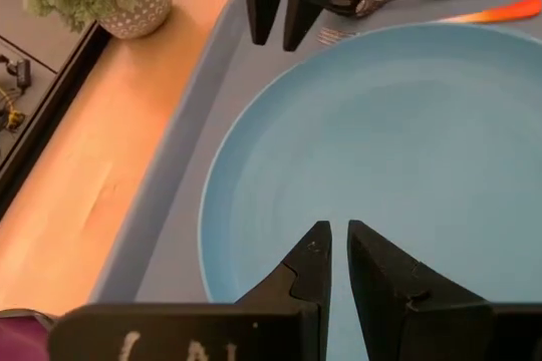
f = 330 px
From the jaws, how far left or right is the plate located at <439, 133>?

Compared with the fingertips, the plate located at <439, 133> sits off to the side by 7.7 cm right.

